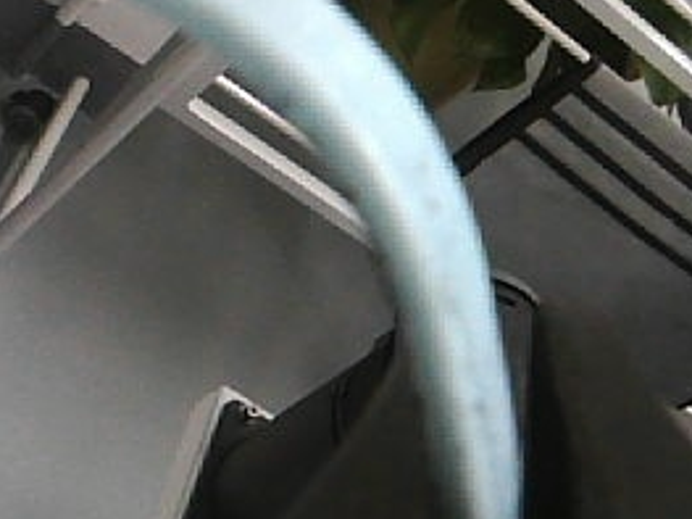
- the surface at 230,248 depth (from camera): 173.8 centimetres
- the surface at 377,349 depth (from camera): 53.7 centimetres
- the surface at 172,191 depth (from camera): 172.6 centimetres
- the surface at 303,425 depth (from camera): 55.5 centimetres
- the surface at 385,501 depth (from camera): 8.6 centimetres
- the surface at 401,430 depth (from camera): 9.3 centimetres
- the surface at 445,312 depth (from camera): 9.1 centimetres
